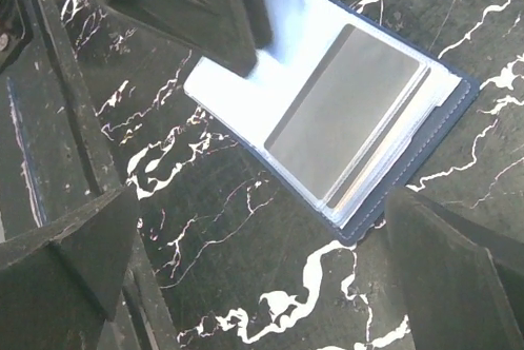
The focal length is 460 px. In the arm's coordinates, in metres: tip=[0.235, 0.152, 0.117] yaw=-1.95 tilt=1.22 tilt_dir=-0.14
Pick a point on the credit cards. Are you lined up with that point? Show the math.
Credit cards: at (346, 111)
Going straight down, the gripper lands at: (367, 219)
Error right in the image: about -0.005 m
Error up in the image: about 0.055 m
Image right, in the arm's axes = (cos(yaw), sin(yaw)) = (cos(-1.95), sin(-1.95)) = (-0.370, -0.929)
Image up, in the arm's axes = (-sin(yaw), cos(yaw)) = (0.929, -0.370)
Move = error right * image right + error up * image up = -0.005 * (-0.370, -0.929) + 0.055 * (0.929, -0.370) = (0.053, -0.016) m
Target = tip + move = (0.235, 0.152) + (0.053, -0.016) = (0.288, 0.136) m
Length of the move = sqrt(0.053^2 + (-0.016)^2) = 0.055 m
Lined up (within 0.02 m)? 0.055 >= 0.02, so no
